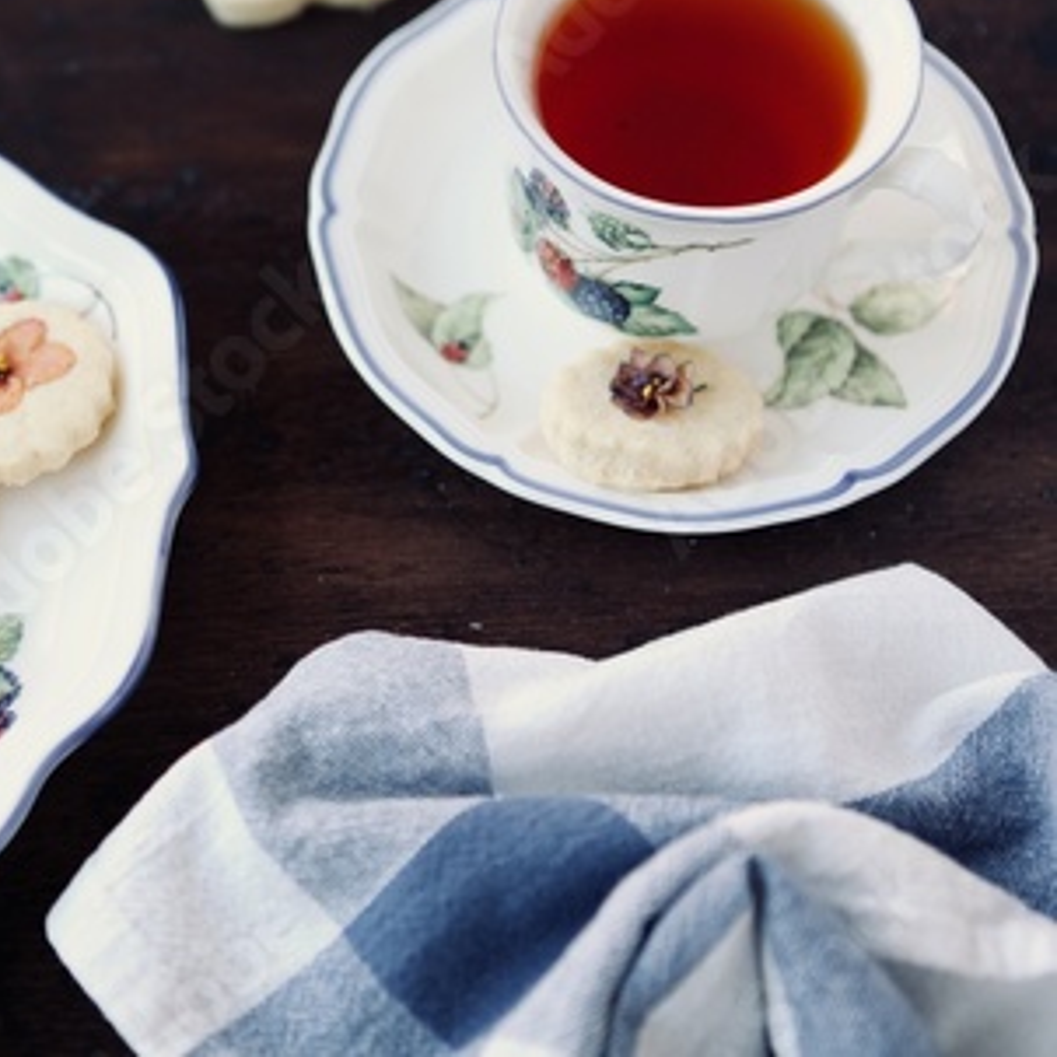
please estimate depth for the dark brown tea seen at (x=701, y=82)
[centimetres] 72.0 centimetres.
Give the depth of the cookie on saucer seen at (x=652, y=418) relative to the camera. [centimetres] 69.4 centimetres.
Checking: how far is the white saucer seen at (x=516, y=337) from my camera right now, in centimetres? 72.6 centimetres.
